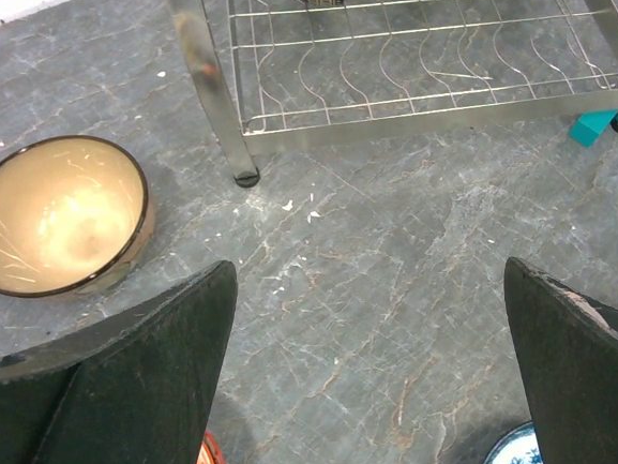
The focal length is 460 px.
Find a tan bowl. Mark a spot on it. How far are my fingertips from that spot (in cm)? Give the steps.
Where the fingertips would meet: pixel (368, 270), depth ≈ 14.9 cm
Tan bowl: pixel (56, 222), depth ≈ 37.8 cm
Ahead = object depth - fingertip depth = 37.8 - 14.9 = 22.9 cm
Right of the fingertips ≈ -26.0 cm
Down from the fingertips ≈ -1.1 cm
Distance = sqrt(ahead^2 + right^2 + down^2) = sqrt(22.9^2 + (-26.0)^2 + (-1.1)^2) = 34.7 cm
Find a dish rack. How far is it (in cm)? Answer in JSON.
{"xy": [400, 63], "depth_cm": 49.3}
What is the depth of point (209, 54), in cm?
29.4
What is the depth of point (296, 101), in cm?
46.6
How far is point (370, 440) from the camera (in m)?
0.341
